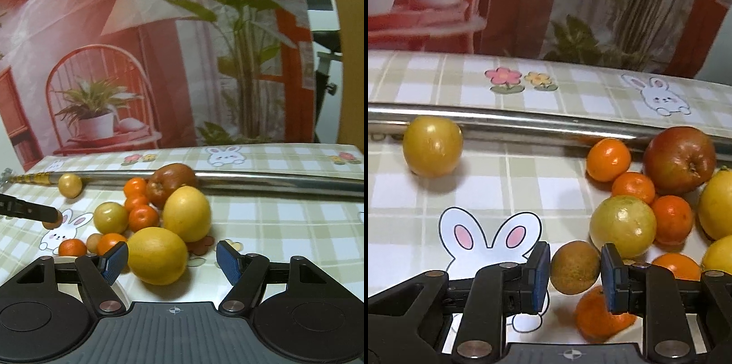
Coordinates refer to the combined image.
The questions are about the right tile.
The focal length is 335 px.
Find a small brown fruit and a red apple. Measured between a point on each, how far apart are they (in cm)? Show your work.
Small brown fruit: at (574, 262), depth: about 13.8 cm
Red apple: at (679, 159), depth: about 26.0 cm
Offset across the image: about 9.8 cm
Depth offset = 26.0 - 13.8 = 12.2 cm
Total distance = sqrt(offset across the image^2 + depth offset^2) = sqrt(9.8^2 + 12.2^2) = 15.6 cm
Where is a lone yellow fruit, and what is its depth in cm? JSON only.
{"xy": [432, 146], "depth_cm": 21.7}
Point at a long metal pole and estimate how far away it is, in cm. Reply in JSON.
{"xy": [534, 125], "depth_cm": 27.9}
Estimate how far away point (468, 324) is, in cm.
6.9
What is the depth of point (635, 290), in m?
0.102
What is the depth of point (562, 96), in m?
0.362
